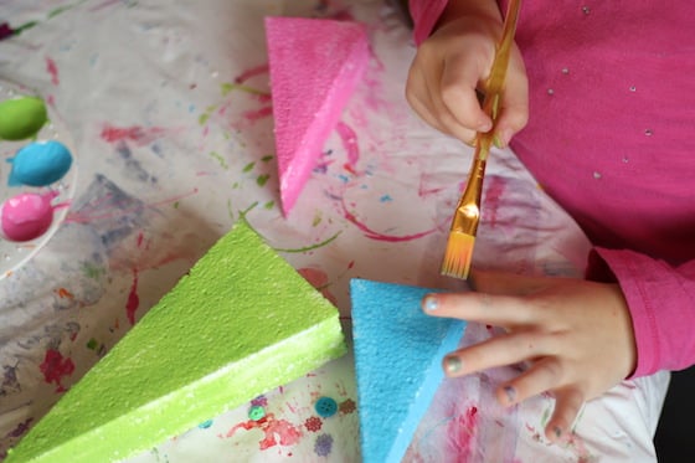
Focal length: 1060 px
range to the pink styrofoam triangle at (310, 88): 0.629 m.
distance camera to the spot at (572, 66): 0.594 m.
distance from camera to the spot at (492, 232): 0.595 m.
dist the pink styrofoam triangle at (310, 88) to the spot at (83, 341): 0.199 m.
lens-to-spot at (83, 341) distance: 0.552 m.
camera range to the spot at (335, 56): 0.644 m.
